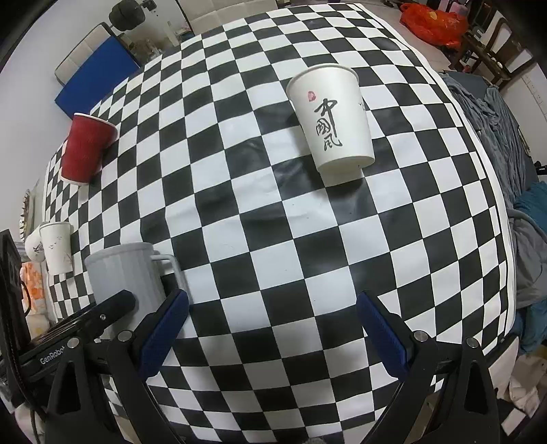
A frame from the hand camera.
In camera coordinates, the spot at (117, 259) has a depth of fifteen centimetres.
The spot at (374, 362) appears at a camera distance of eighteen centimetres.
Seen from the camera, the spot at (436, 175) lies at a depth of eighteen centimetres.
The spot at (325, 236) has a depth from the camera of twenty centimetres.
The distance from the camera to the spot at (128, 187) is twenty-four centimetres.
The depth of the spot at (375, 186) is nineteen centimetres.
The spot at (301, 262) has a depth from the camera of twenty centimetres.
